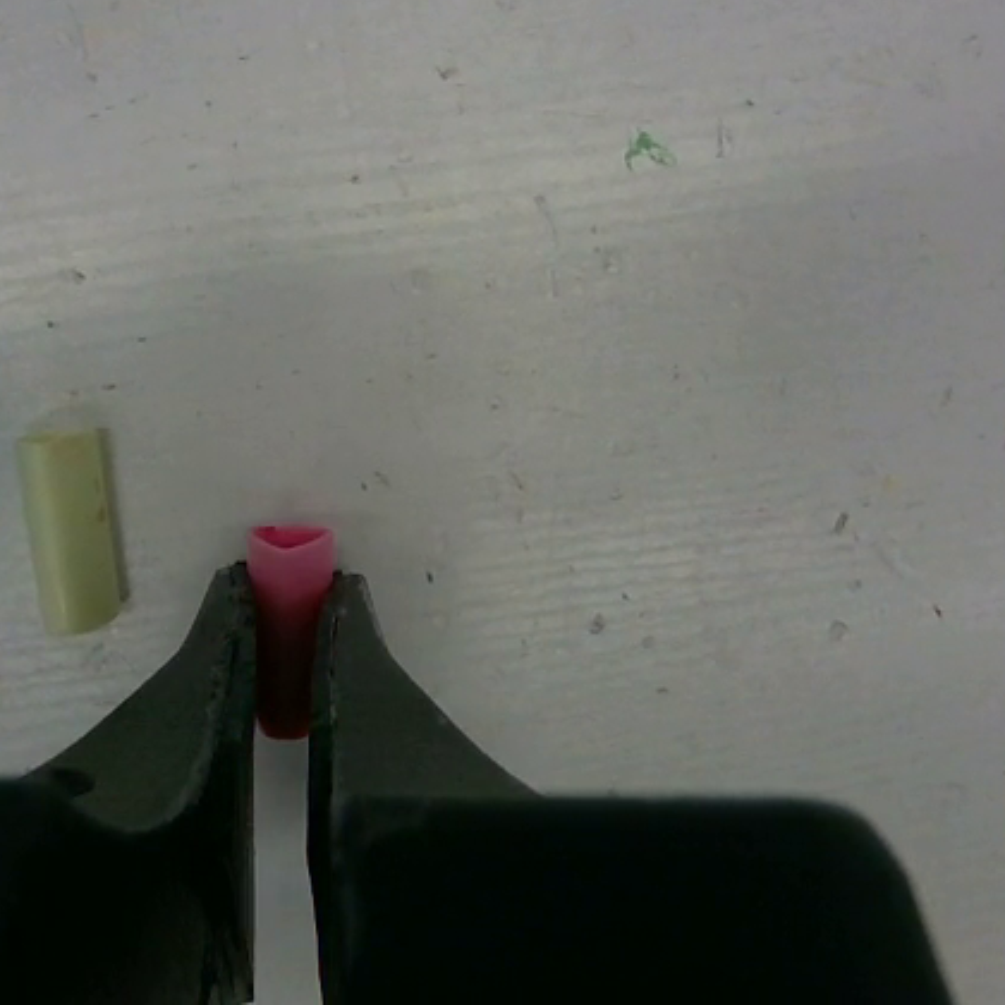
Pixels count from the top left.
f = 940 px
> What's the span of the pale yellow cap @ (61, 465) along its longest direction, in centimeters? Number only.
3
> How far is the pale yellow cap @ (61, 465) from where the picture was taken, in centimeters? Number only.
14
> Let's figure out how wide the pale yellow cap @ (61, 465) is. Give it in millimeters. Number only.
12
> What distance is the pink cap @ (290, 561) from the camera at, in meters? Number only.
0.13
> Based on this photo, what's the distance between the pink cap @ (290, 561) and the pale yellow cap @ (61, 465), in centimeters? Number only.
4
